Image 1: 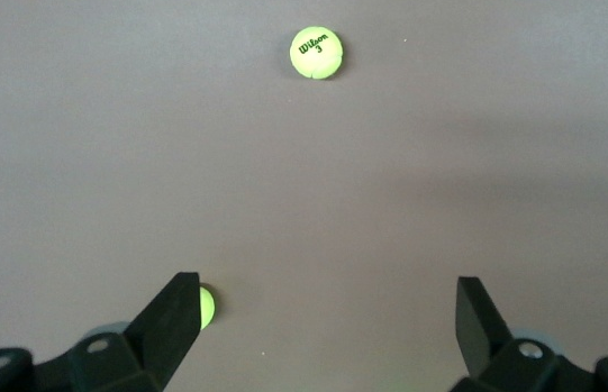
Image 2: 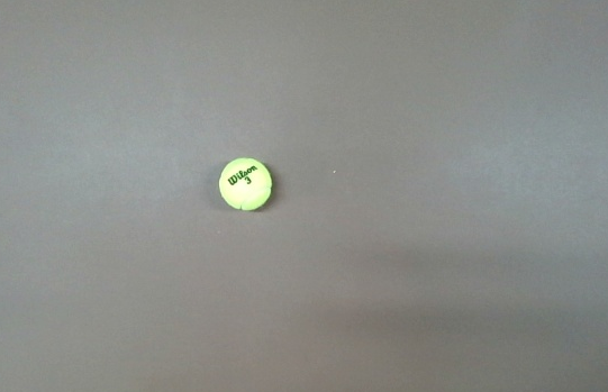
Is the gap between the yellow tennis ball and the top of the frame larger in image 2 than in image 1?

yes

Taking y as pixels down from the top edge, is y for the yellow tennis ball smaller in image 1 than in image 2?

yes

